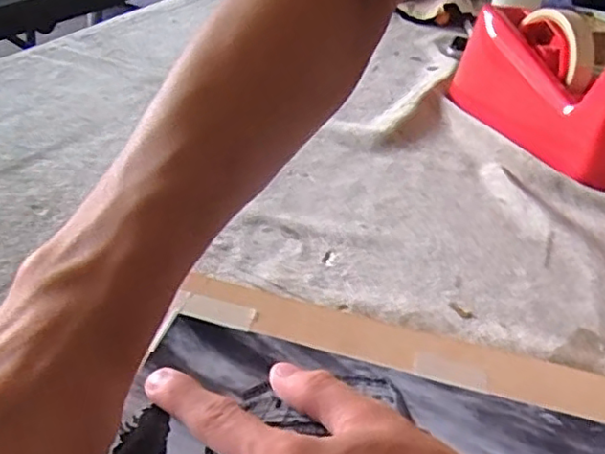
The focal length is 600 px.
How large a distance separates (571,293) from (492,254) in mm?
52

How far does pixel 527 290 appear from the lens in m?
0.384

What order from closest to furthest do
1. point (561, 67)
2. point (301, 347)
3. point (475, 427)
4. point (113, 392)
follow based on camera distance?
point (113, 392)
point (475, 427)
point (301, 347)
point (561, 67)

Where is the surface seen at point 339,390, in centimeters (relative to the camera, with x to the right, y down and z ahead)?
(1.5, 6.9, 26.2)

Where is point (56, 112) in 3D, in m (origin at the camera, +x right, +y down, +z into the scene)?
(-0.208, -0.097, 0.490)

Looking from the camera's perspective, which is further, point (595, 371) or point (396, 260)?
point (396, 260)

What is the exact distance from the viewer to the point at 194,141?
22.8 cm

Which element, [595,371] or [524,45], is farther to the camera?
[524,45]

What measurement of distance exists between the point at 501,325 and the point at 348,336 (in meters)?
0.093

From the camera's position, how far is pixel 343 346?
317 millimetres

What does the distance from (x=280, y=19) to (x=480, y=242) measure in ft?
0.753

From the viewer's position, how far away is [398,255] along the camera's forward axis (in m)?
0.399

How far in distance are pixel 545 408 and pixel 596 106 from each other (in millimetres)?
277

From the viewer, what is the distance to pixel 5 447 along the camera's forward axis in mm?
158

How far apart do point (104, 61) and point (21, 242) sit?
31.1 centimetres

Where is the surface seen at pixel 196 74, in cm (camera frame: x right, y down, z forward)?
(-4.4, -6.4, 24.6)

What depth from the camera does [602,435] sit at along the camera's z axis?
29.1 cm

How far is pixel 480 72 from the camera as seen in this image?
605 millimetres

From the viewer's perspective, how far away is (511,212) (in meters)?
0.458

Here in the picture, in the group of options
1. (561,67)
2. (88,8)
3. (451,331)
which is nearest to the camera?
(451,331)

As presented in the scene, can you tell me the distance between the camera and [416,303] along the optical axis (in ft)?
1.184

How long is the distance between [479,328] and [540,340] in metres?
0.033
